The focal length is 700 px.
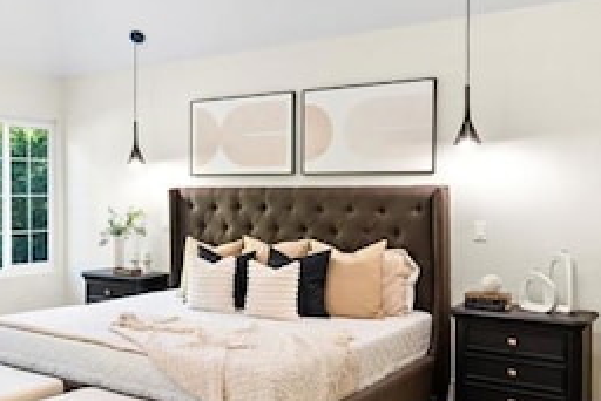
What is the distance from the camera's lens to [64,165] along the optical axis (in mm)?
6698

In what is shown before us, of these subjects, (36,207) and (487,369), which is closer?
(487,369)

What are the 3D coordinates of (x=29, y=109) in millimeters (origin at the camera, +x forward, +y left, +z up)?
(6293, 2567, 879)

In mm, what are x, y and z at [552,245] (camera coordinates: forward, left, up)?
(4888, -1496, -284)

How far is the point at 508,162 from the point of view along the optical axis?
4985 mm

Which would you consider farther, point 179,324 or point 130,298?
point 130,298

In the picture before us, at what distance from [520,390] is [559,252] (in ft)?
3.07

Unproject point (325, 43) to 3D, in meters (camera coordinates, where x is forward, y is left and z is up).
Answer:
(5.47, -0.14, 1.17)

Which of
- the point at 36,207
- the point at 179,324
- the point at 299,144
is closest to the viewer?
the point at 179,324

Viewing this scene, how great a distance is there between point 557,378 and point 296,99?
2.58m

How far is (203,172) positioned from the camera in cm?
595

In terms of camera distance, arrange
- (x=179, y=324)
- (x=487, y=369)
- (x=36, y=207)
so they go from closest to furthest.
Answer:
(x=179, y=324) < (x=487, y=369) < (x=36, y=207)

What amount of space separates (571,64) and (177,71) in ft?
9.73

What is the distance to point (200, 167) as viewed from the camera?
5951 millimetres

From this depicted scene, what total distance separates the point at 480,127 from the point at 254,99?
168cm

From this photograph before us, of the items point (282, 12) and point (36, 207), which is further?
point (36, 207)

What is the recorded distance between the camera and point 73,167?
666 cm

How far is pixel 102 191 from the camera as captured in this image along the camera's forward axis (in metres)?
6.50

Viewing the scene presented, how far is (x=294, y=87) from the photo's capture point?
5.59 m

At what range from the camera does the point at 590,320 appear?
4.44 metres

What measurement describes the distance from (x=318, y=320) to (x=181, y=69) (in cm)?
271

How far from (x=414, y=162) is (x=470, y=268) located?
31.5 inches

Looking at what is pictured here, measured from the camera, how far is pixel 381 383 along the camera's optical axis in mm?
4029
